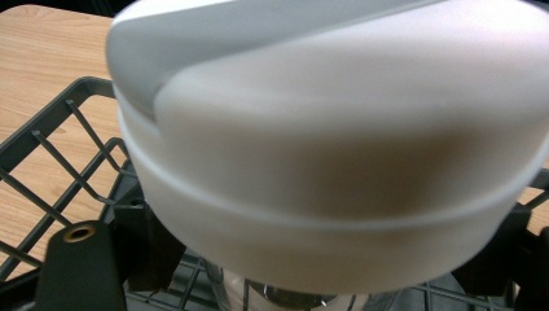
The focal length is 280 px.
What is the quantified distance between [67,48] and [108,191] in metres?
0.24

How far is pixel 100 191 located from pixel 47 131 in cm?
9.8

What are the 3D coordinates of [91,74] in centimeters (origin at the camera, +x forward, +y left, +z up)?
(30.7, 20.1, 8.9)

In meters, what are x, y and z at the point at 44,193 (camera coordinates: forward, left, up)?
(0.211, 0.173, -0.029)

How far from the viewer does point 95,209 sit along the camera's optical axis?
7.83 inches

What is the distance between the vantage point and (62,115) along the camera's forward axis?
130 mm

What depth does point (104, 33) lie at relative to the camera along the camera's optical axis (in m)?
0.36

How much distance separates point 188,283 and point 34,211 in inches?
5.45

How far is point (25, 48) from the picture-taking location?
13.24 inches

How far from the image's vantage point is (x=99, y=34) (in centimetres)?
36.1

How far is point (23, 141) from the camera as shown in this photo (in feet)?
0.38

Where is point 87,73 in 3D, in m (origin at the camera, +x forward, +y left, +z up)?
(0.308, 0.206, 0.090)

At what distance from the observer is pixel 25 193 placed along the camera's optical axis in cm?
11.6

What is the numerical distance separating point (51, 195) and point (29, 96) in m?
0.14

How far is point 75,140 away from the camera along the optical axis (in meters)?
0.24

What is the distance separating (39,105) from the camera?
0.27 m

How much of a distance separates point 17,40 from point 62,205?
0.34m

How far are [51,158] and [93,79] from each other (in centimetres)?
14.2
